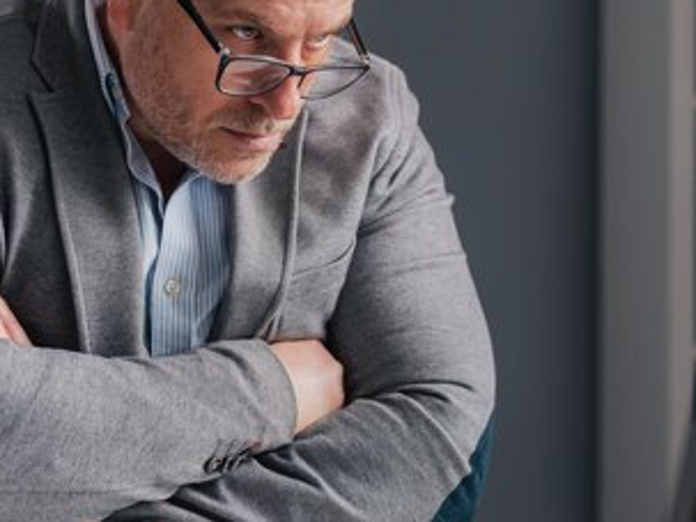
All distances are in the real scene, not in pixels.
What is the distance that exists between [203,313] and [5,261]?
0.20 metres

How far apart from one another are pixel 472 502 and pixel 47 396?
1.35ft

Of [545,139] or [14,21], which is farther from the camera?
[545,139]

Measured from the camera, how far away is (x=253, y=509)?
1.48 metres

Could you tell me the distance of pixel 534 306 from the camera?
333 centimetres

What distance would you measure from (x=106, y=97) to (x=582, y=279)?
178cm

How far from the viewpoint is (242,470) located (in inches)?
59.7

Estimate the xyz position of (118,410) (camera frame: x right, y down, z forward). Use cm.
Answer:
(-19, 12, 147)

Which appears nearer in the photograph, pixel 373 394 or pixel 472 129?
pixel 373 394

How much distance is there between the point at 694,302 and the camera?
296 cm

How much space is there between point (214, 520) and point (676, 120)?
1663 mm

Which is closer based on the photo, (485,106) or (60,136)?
(60,136)

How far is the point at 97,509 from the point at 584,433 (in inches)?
79.1

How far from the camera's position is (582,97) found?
10.9 feet

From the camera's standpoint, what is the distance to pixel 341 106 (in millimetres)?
1833

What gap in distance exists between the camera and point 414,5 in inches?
129

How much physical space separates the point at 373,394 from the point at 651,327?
1.44 meters

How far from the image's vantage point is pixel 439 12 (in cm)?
327

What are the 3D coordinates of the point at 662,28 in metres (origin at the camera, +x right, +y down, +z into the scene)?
(0.52, -0.38, 2.96)

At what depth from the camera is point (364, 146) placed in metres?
1.80

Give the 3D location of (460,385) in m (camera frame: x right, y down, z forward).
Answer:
(0.10, 0.11, 1.68)
